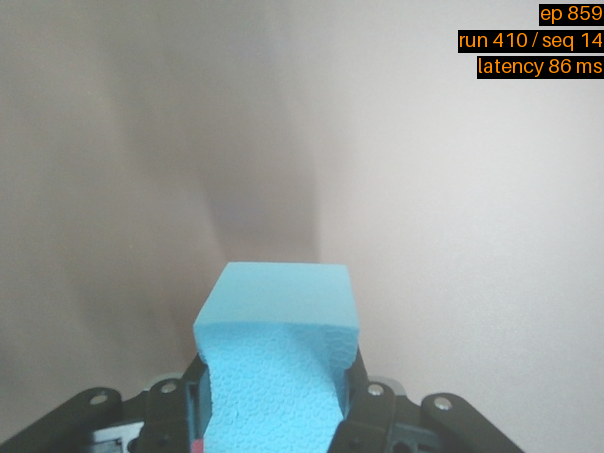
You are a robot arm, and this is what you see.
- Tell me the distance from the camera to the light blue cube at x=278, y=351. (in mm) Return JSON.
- {"value_mm": 125}
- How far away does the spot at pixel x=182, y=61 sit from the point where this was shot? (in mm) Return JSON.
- {"value_mm": 221}
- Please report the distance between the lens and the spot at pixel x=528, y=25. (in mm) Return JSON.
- {"value_mm": 186}
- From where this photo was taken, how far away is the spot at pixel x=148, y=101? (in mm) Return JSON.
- {"value_mm": 232}
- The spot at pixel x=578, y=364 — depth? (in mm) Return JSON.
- {"value_mm": 236}
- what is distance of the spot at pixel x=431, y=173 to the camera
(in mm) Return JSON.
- {"value_mm": 216}
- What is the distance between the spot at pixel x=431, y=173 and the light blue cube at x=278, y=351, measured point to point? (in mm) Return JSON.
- {"value_mm": 145}
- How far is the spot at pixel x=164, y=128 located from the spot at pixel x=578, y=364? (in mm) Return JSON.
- {"value_mm": 310}
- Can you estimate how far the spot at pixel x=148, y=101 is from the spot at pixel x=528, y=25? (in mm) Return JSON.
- {"value_mm": 220}
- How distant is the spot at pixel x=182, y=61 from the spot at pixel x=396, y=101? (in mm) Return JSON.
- {"value_mm": 131}
